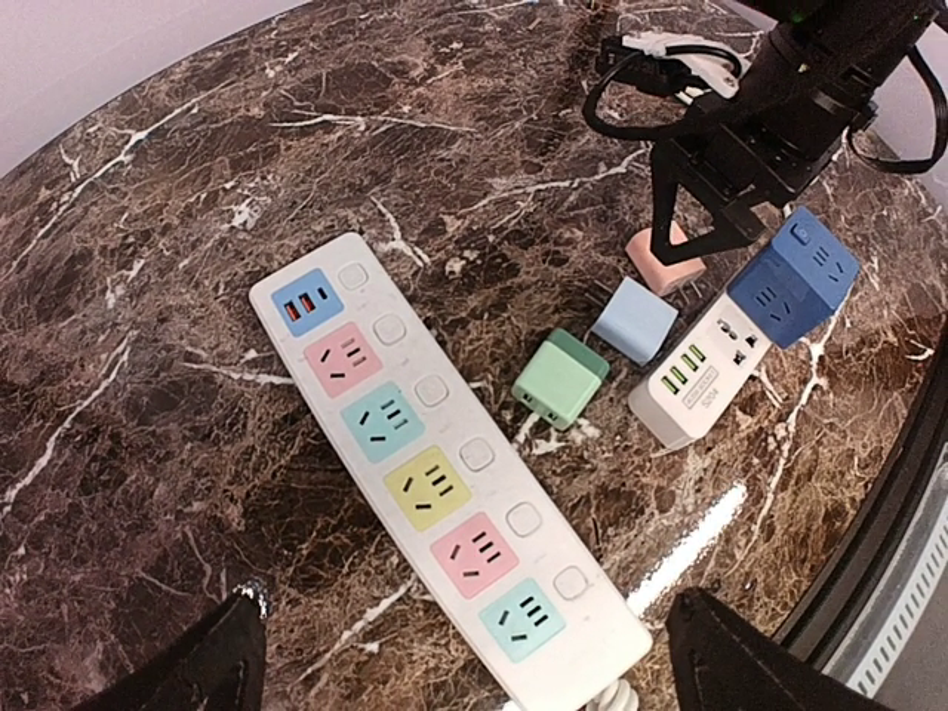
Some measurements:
Q: If the photo were a map with north at the top, would the long white power strip located at x=476, y=525 be south of the small white socket strip located at x=692, y=385?
A: yes
Q: Suppose the small white socket strip located at x=692, y=385 gets towed away from the long white power strip located at x=476, y=525. Which side of the small white socket strip located at x=692, y=385 is at the back, right or left?
A: left
Q: Which of right or left would make the claim 'the small white socket strip located at x=692, y=385 isn't on the gripper's ___' a lie, judging by the camera view?
A: right
Q: Sweeping the dark blue plug block located at x=794, y=285 away from the long white power strip located at x=476, y=525 means moving it which way in the image, left or right?
A: right
Q: Which way must the camera pan, right or left, for the dark blue plug block located at x=794, y=285 to arrive at the middle of the frame?
A: right
